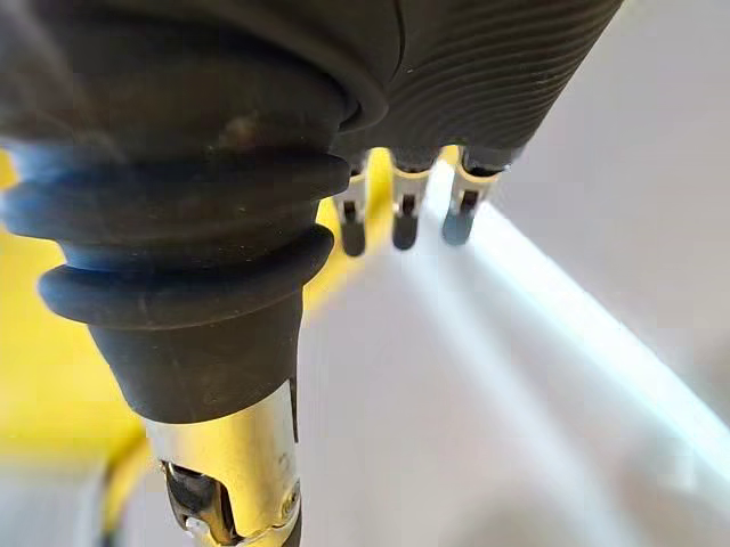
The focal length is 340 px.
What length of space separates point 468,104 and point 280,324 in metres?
0.062

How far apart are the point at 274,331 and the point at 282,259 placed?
0.017 m

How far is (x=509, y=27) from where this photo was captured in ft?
0.188

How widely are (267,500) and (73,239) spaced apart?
7.7 cm

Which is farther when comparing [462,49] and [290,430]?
[290,430]

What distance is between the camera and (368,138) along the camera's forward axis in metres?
0.089

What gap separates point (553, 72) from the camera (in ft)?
0.221

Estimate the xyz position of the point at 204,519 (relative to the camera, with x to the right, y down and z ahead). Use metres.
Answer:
(-0.039, 0.059, 0.087)

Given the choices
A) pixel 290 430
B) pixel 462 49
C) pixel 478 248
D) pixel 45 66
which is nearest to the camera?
pixel 45 66

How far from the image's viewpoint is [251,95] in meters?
0.047

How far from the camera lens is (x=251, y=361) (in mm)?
74

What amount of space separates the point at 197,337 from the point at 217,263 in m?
0.015

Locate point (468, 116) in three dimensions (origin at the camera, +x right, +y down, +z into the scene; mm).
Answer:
(25, -39, 78)

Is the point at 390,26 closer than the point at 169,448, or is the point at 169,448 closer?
the point at 390,26

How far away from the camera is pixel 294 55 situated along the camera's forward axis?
4.9 cm

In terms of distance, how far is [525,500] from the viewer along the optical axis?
538mm

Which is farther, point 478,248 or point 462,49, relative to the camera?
point 478,248

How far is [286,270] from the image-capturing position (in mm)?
64

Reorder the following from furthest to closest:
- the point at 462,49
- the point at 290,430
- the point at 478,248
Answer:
the point at 478,248
the point at 290,430
the point at 462,49

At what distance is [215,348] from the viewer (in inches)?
2.64

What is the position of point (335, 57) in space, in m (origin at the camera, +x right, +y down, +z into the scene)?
(-0.003, -0.033, 0.050)
